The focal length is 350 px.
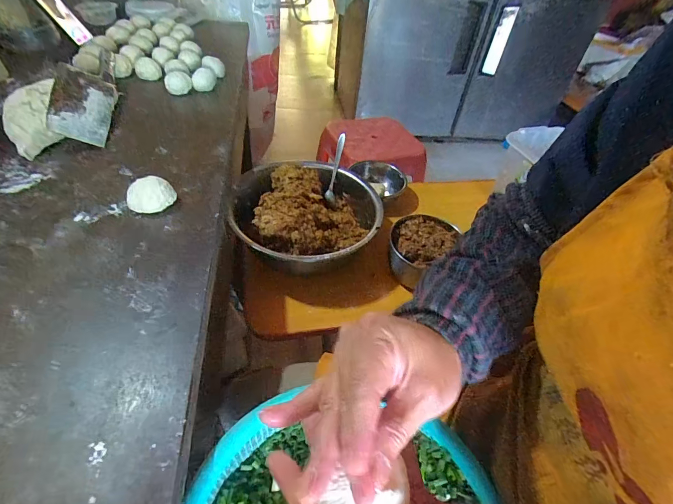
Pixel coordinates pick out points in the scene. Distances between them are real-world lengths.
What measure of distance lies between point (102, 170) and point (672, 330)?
2.224 ft

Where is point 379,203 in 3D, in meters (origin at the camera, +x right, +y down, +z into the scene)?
(0.081, -0.092, 0.660)

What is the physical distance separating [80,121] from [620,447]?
2.602ft

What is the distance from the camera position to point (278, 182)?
0.712m

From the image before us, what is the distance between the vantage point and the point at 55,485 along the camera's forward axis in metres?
0.257

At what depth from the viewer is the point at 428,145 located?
2.197 metres

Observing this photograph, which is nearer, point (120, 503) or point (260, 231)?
point (120, 503)

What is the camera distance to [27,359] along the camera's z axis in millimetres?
327

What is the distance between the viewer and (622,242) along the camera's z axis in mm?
181

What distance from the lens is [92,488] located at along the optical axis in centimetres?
25.7

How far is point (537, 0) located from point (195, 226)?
2158mm

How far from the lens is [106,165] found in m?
0.574

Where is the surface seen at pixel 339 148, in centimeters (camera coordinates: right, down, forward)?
(0.6, -21.8, 73.7)

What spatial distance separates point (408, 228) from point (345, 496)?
0.529 meters

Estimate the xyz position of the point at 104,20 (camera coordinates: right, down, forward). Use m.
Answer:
(-0.834, -0.834, 1.259)

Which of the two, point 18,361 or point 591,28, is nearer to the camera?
point 18,361

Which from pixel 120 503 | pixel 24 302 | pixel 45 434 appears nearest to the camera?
pixel 120 503

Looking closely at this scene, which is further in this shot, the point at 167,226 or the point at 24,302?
the point at 167,226

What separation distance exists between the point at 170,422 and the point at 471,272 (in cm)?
28.2

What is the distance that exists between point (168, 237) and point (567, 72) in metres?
2.627

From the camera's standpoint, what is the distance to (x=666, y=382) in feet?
0.447

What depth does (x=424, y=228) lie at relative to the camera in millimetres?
674

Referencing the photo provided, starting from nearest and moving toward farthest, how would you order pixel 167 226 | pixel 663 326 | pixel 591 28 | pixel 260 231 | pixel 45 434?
pixel 663 326
pixel 45 434
pixel 167 226
pixel 260 231
pixel 591 28
